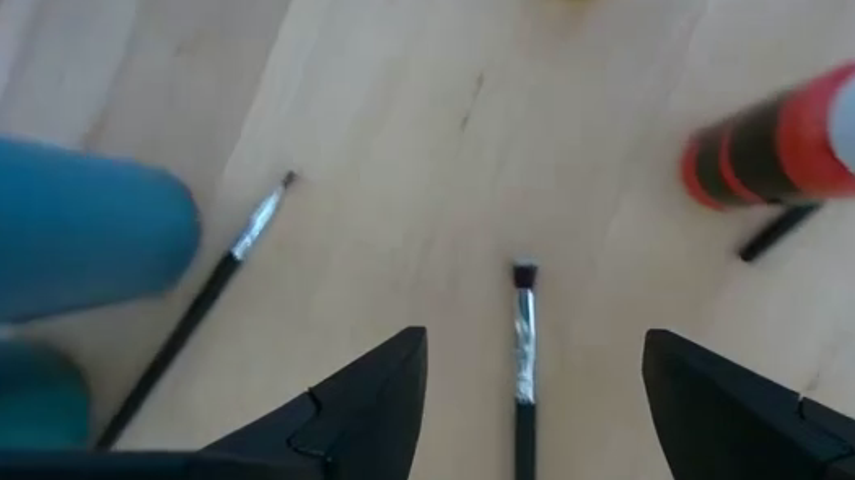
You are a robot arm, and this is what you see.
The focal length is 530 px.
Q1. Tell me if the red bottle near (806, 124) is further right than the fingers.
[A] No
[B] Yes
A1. B

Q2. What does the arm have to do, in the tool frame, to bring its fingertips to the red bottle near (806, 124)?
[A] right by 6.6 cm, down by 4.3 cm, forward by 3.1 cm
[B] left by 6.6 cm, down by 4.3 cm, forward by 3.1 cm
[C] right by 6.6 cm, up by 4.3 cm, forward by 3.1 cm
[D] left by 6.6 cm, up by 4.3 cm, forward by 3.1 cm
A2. C

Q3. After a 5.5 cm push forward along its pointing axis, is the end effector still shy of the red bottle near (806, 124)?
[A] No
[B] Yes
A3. A

